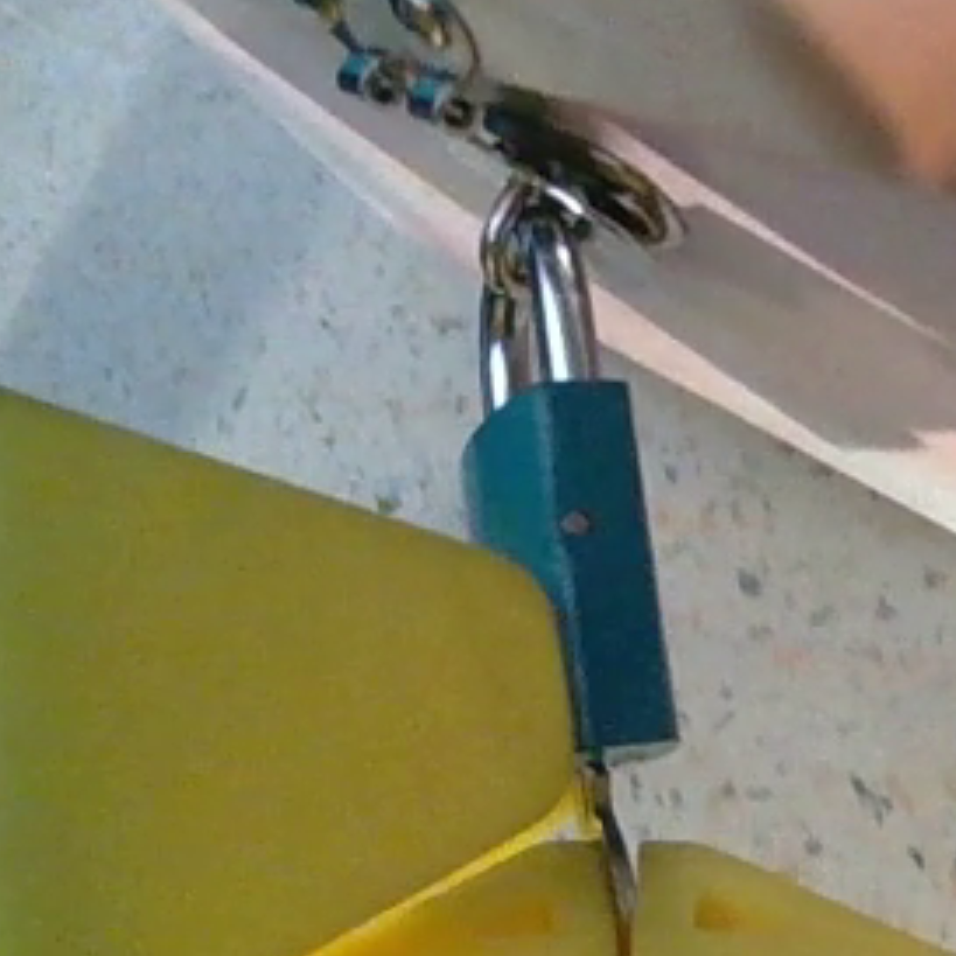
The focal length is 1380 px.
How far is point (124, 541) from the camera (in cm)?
6.5
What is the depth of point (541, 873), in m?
0.09
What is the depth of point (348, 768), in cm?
7.0
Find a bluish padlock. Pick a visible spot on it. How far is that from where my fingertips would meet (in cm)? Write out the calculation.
Where the fingertips would meet: pixel (627, 919), depth ~ 9.3 cm
Bluish padlock: pixel (551, 463), depth ~ 8.8 cm
Forward = object depth - fingertip depth = 8.8 - 9.3 = -0.5 cm
Right of the fingertips ~ -0.5 cm
Down from the fingertips ~ -3.1 cm
Distance = sqrt(forward**2 + right**2 + down**2) = sqrt((-0.5)**2 + (-0.5)**2 + (-3.1)**2) = 3.2 cm
